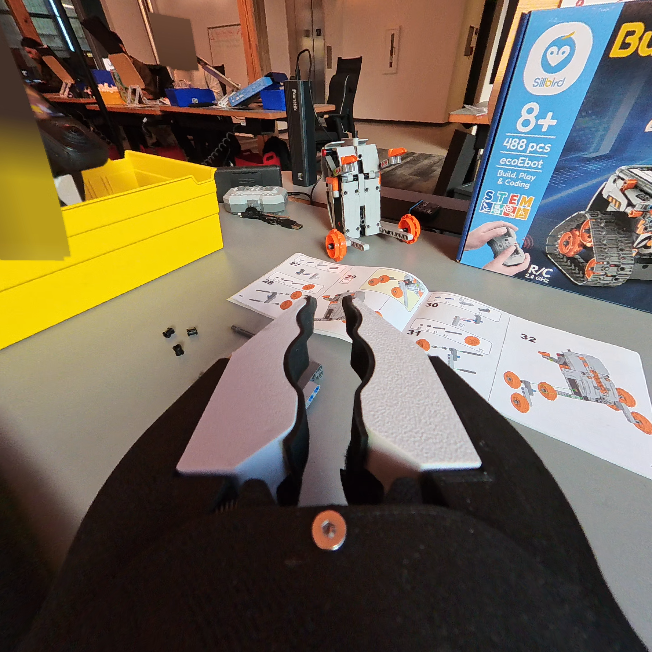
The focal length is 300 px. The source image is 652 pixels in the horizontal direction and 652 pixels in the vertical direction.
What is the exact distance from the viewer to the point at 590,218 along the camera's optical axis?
0.270 m

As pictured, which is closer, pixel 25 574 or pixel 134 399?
pixel 25 574

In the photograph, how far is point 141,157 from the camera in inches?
17.18

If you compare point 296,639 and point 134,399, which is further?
point 134,399

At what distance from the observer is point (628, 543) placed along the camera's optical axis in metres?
0.149

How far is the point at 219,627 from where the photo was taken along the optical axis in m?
0.041

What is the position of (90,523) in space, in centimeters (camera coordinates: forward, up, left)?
(5.6, -3.6, 4.3)

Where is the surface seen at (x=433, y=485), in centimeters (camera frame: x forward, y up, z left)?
(6.1, -3.3, -2.2)

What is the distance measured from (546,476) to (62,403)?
29.9 centimetres

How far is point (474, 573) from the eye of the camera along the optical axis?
0.045 m

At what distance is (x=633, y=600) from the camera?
13.3cm

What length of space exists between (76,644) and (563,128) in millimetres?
384

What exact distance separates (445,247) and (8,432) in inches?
18.51

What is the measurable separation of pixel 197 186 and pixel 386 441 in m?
0.376

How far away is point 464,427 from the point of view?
7.2 centimetres

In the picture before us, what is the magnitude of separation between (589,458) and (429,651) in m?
0.213

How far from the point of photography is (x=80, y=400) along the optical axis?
0.231 meters

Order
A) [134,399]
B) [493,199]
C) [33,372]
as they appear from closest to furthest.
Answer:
[134,399]
[33,372]
[493,199]

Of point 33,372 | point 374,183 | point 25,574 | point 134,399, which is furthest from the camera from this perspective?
point 374,183

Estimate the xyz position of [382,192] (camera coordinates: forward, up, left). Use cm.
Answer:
(60.3, 27.8, -11.9)

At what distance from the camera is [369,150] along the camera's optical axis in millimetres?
374

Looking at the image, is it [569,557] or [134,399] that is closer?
[569,557]

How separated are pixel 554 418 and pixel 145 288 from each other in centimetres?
41.2
